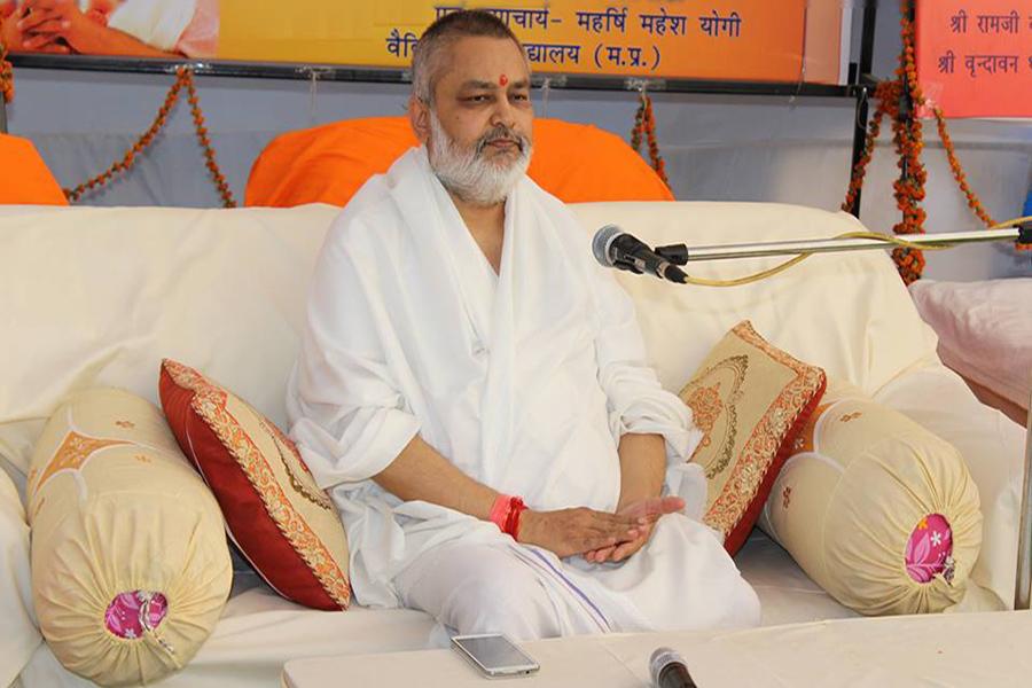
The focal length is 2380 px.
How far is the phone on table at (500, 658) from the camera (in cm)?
278.4
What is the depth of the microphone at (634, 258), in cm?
286.1
